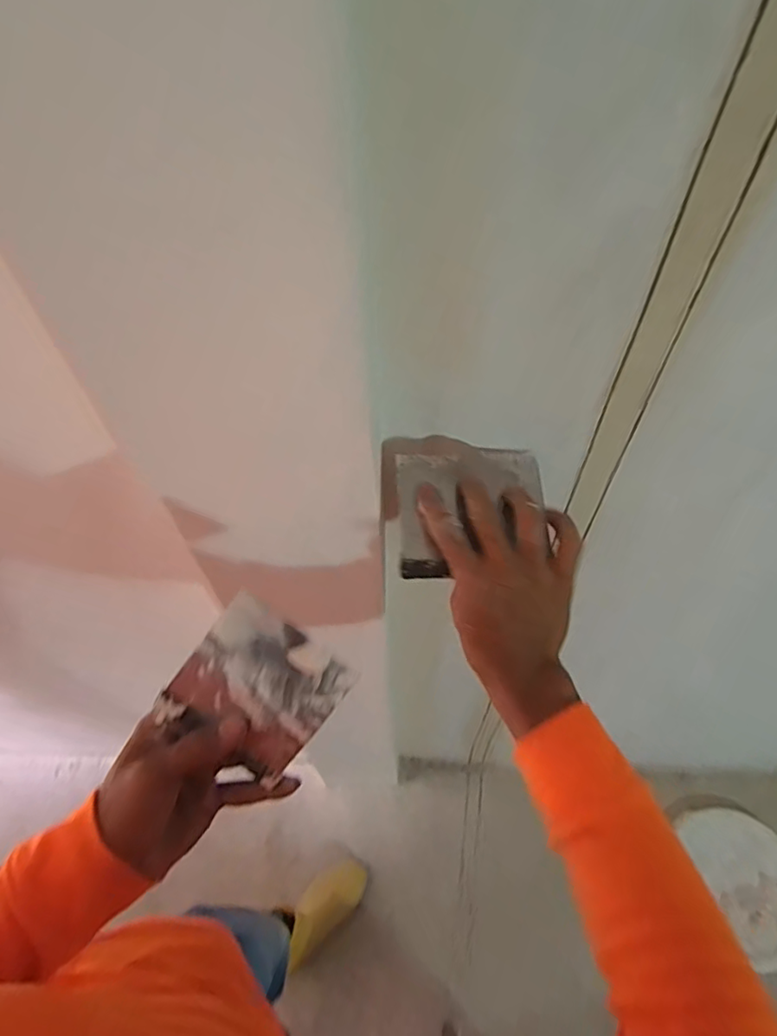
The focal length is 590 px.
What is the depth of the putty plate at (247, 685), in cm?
39.5
